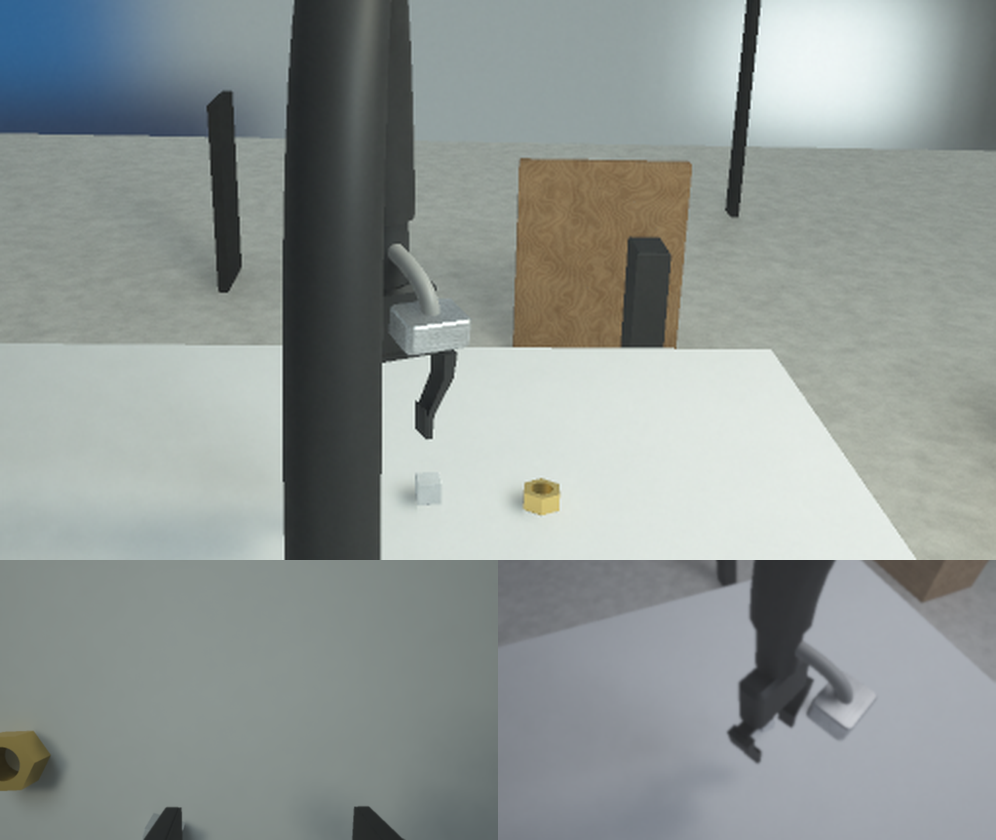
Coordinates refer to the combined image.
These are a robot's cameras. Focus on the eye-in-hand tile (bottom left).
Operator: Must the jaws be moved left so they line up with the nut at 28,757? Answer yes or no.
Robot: Yes
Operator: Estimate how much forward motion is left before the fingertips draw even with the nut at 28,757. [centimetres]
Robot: 8 cm along the approach axis.
